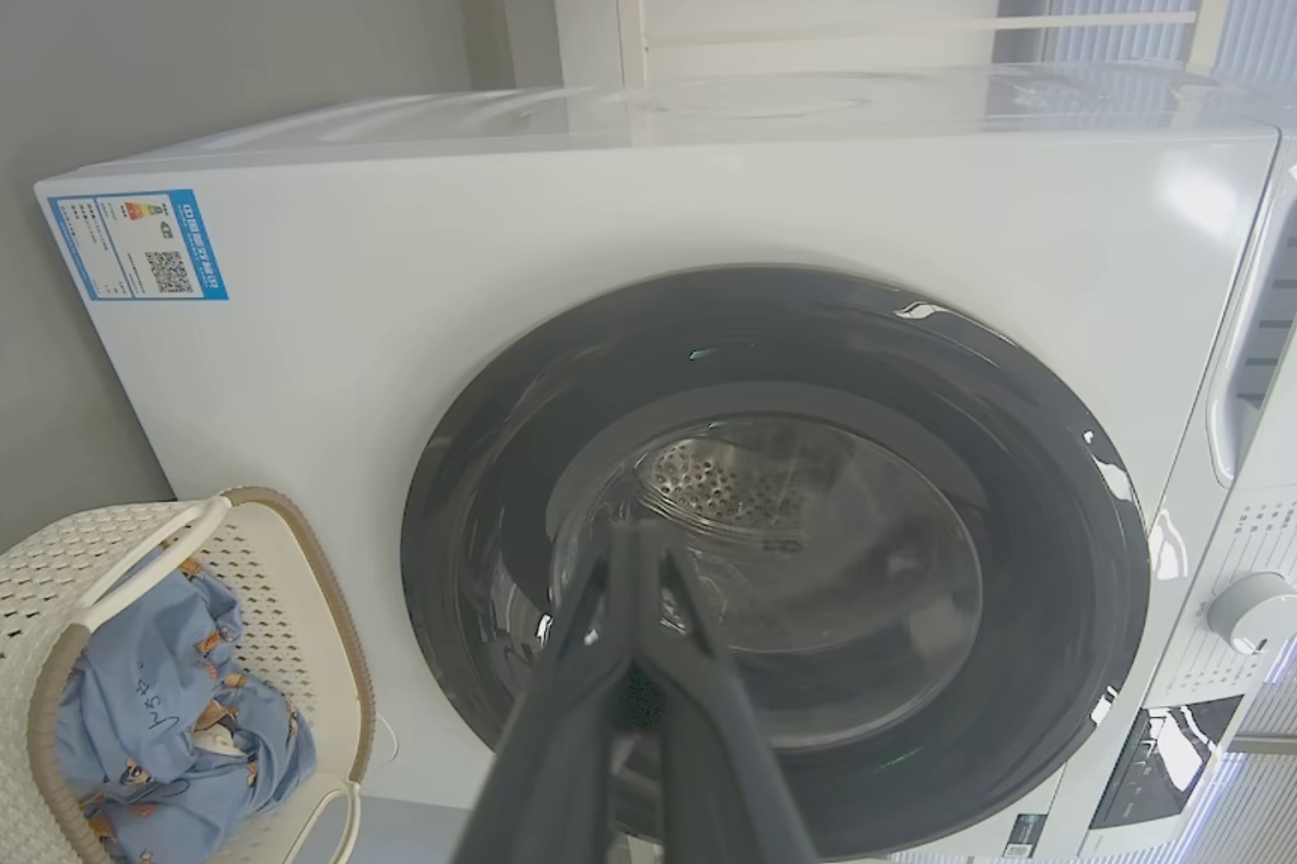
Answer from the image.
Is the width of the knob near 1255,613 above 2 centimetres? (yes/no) yes
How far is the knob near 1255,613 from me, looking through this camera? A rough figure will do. approximately 46 centimetres
